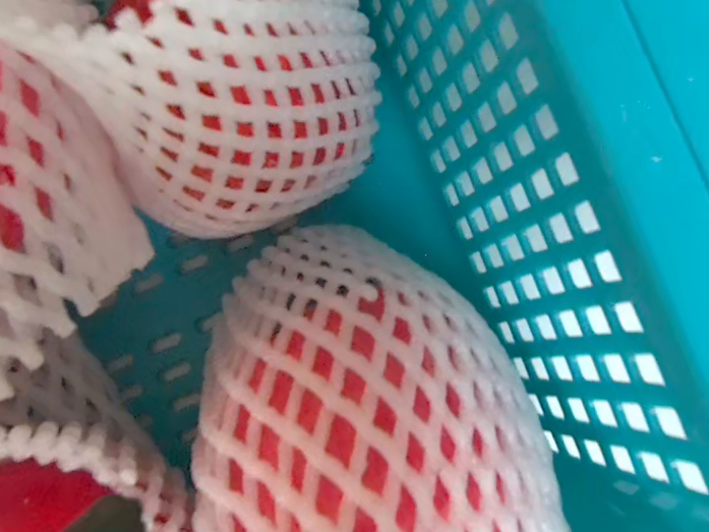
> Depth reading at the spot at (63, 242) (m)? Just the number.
0.154
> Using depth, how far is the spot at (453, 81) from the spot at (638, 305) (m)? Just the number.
0.080
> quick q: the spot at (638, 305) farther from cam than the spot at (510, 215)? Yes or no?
no
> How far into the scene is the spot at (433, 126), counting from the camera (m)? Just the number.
0.208
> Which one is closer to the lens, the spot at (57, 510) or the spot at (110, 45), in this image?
spot at (110, 45)
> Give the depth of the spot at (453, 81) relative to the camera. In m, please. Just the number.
0.183
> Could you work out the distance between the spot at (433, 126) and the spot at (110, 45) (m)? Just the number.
0.105
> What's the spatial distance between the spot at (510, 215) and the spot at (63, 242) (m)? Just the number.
0.105
